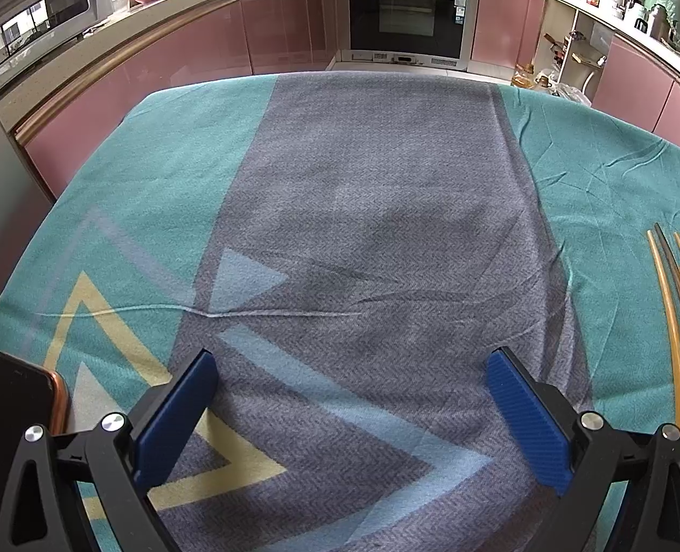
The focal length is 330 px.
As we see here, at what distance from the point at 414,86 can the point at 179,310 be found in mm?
261

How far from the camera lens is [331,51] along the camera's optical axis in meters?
1.729

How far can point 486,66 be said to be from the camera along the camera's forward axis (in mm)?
1744

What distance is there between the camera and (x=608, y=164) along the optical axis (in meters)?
0.212

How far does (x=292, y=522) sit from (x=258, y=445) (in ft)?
0.121

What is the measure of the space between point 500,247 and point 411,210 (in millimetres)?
57

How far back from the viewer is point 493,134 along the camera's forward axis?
22.5 cm

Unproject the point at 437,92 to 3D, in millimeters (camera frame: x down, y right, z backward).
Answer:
(-163, 86, -254)

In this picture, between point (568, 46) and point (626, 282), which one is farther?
point (568, 46)

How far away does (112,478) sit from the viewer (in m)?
0.048

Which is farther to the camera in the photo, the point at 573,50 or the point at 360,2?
the point at 360,2

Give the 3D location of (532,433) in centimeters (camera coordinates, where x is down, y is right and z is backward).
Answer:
(5.0, 5.9, -8.2)

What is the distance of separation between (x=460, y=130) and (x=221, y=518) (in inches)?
11.21

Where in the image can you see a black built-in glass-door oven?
[408,13]

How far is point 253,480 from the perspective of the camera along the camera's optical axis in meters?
0.116

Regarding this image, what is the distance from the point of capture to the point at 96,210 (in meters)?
0.207

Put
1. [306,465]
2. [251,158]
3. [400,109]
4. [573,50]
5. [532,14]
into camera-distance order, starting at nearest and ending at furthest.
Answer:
[306,465], [251,158], [400,109], [573,50], [532,14]

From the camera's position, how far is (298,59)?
1.175 m

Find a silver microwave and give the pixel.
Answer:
[26, 2]
